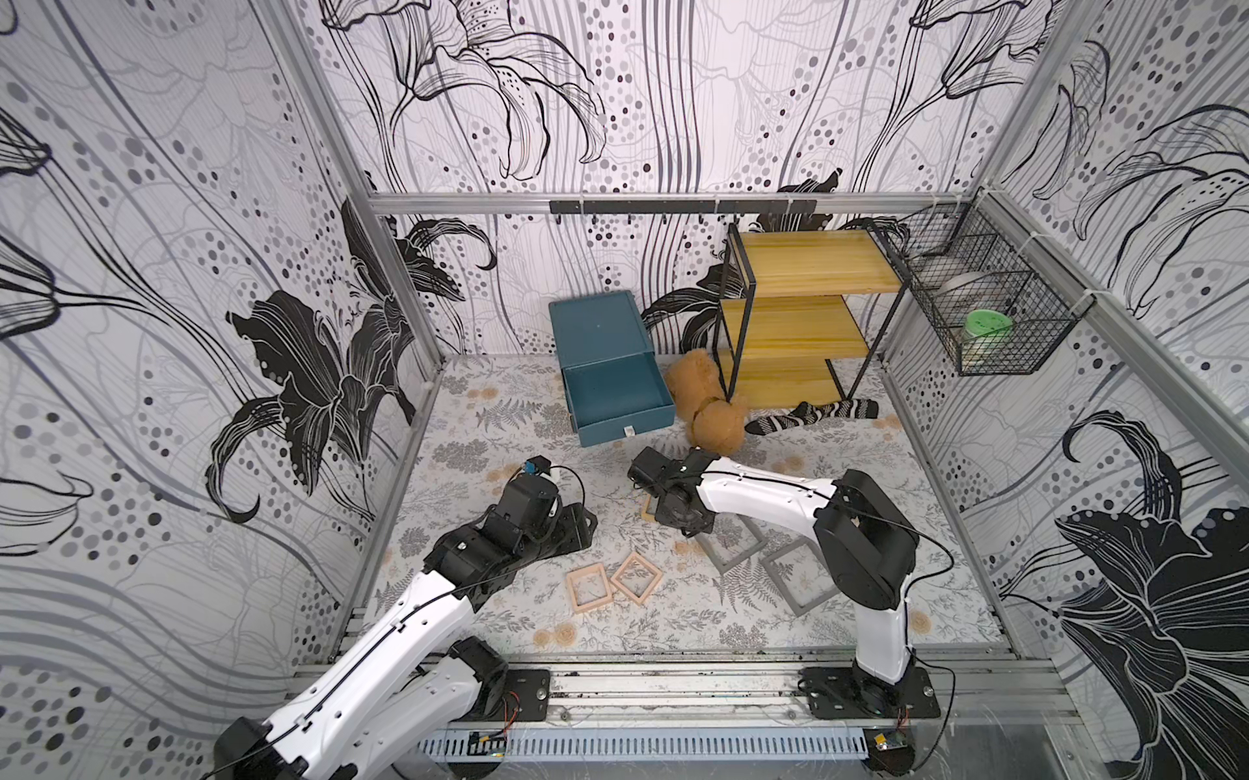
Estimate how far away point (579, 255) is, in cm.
105.5
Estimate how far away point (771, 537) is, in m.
0.922
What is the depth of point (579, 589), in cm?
86.3
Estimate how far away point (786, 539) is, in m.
0.921
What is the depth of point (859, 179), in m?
0.929
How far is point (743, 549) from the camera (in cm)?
90.9
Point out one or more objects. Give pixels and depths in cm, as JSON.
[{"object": "yellow wooden shelf rack", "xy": [860, 267], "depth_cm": 94.3}, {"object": "striped sock", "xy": [805, 413], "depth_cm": 110.1}, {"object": "green lidded cup", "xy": [986, 333], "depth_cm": 73.2}, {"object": "black wire basket", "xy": [1001, 301], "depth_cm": 90.6}]
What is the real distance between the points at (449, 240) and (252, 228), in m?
0.381
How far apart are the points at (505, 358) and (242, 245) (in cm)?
62.5
